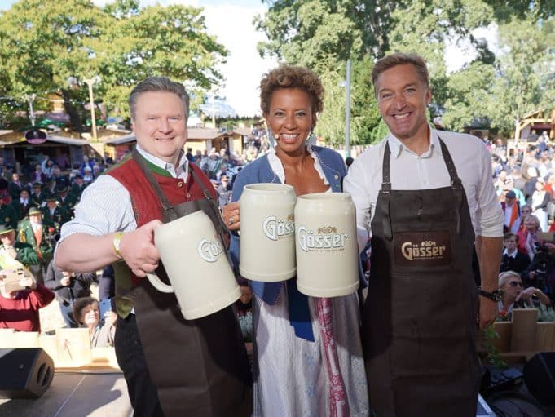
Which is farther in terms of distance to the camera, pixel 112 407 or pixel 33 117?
pixel 33 117

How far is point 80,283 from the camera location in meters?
4.79

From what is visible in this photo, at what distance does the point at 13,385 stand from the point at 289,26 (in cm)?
2305

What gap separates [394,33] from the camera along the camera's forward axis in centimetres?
2055

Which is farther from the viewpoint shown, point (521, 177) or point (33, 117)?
point (33, 117)

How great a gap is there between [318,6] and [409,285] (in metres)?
21.9

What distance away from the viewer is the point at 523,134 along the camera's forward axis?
24.7 m

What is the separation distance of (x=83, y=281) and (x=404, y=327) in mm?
4236

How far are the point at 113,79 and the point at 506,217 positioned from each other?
68.6 ft

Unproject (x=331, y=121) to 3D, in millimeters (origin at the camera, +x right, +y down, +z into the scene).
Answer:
(2551, -4096, 20129)

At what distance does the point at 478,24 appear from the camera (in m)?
20.4

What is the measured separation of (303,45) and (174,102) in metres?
21.6

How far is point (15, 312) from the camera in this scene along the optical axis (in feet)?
12.1

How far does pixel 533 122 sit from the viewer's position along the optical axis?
2267 centimetres

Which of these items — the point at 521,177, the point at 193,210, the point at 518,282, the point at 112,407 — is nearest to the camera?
the point at 193,210

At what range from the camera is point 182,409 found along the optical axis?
137cm

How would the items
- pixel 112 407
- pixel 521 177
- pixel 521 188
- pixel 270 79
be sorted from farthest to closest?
pixel 521 177, pixel 521 188, pixel 112 407, pixel 270 79

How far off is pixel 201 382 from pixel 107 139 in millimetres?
24150

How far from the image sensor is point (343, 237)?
114cm

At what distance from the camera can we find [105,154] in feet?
76.2

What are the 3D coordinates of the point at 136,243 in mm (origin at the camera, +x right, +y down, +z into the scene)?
(-360, 89, 1086)

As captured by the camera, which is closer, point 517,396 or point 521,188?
point 517,396

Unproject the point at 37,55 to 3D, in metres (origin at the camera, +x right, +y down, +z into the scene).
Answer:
(-12.77, -8.12, 22.70)
